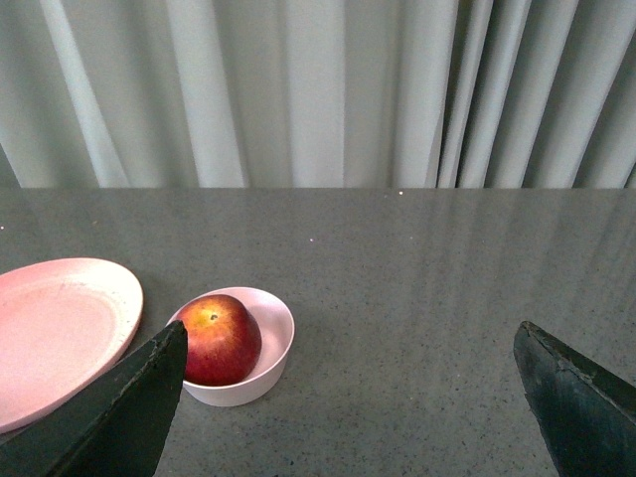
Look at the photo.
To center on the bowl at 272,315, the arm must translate left.
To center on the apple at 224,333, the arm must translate left.
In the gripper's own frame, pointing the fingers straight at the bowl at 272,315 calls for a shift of 5.5 centimetres left and 19.6 centimetres down.
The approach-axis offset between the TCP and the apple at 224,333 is 17.4 centimetres.
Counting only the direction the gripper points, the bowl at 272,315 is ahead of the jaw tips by 23.7 centimetres.
